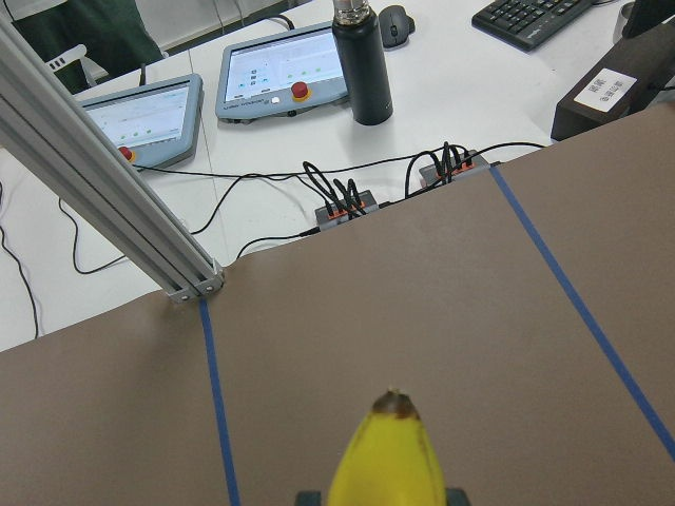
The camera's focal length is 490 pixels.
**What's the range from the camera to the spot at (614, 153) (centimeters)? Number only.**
58.8

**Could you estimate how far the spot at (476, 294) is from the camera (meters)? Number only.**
0.534

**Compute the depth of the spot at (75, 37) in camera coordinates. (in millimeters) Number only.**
1277

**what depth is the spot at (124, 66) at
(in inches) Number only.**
54.3

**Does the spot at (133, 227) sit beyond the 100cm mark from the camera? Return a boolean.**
false

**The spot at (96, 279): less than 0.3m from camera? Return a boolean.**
false

